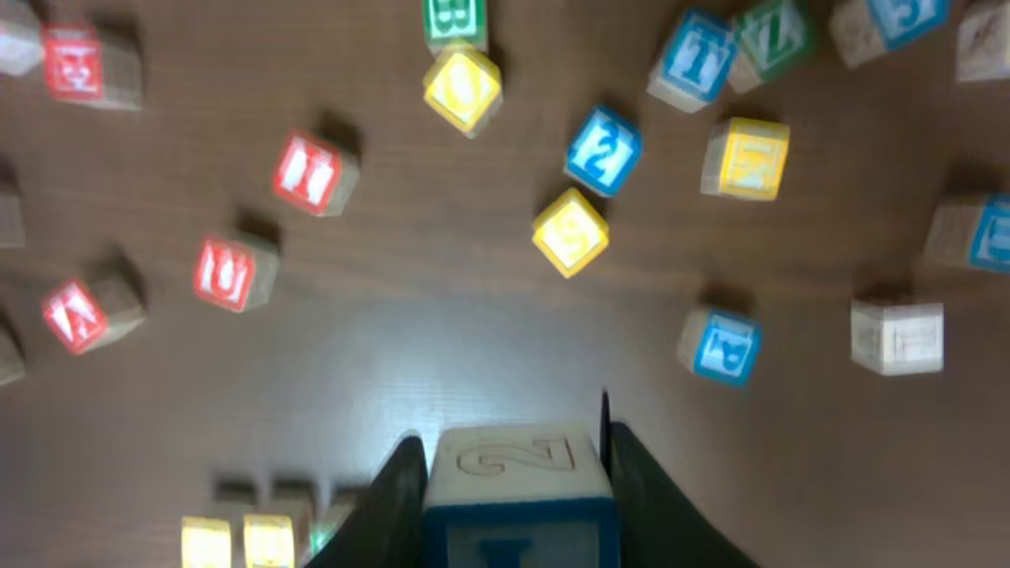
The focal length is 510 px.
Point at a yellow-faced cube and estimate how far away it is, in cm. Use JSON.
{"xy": [570, 226], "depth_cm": 26.7}
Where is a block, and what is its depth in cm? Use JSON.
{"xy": [521, 510], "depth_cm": 7.5}
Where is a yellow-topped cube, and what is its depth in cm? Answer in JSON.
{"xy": [464, 76], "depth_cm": 25.7}
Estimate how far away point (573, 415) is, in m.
0.316
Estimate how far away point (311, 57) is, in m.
0.290
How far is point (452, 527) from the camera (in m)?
0.075
